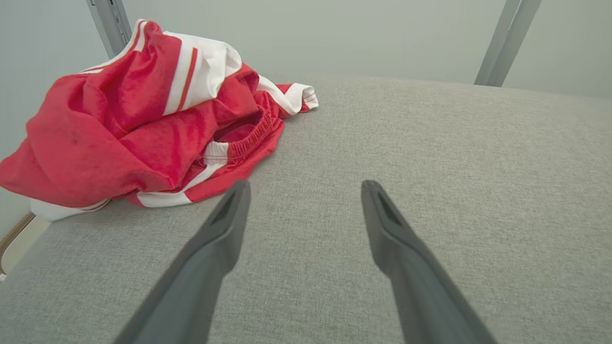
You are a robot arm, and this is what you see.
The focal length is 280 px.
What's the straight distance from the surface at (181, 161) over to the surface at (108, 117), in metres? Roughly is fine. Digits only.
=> 0.06
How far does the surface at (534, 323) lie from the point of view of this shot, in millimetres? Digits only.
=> 182
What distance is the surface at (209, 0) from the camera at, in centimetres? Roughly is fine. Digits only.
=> 69
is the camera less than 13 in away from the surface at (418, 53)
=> no
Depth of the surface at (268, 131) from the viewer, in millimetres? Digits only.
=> 289
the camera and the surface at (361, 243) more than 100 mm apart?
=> yes
